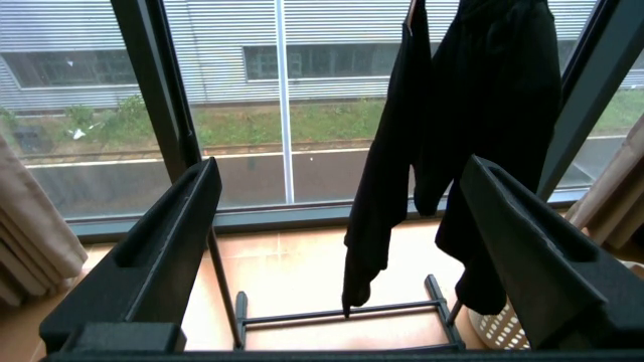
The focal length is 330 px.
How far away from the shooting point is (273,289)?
1.35 meters

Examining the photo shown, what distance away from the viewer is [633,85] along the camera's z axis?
1.18 meters

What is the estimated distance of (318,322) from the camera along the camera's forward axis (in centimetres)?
123.7

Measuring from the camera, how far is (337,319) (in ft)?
4.07

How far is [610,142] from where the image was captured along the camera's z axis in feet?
4.37

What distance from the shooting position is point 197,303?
129.1 cm

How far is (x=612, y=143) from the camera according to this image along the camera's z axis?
1.34m
